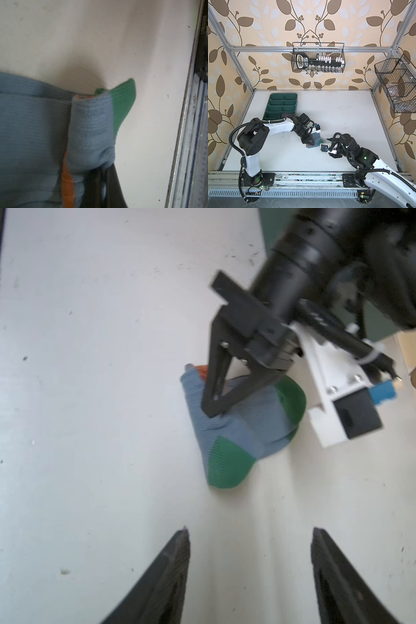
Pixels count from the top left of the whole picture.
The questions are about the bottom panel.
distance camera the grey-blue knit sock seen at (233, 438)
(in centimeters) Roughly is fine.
21 cm.

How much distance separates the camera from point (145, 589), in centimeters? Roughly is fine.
7 cm.

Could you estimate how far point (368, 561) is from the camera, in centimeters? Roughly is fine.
29 cm.

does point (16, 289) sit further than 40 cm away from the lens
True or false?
False.

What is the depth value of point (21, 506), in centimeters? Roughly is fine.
19 cm.

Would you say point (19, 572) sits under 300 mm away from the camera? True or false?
True.

